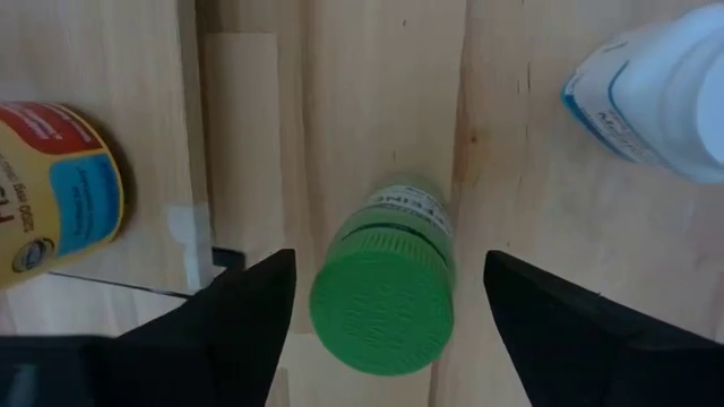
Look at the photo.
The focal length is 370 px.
- The blue label near (604, 111) is the target. Which way does the green-capped medicine bottle near (382, 300) have to move in the image to reach it, right or left?
- right
- In the image, is the green-capped medicine bottle near (382, 300) up or down from the blue label near (604, 111)?
- down
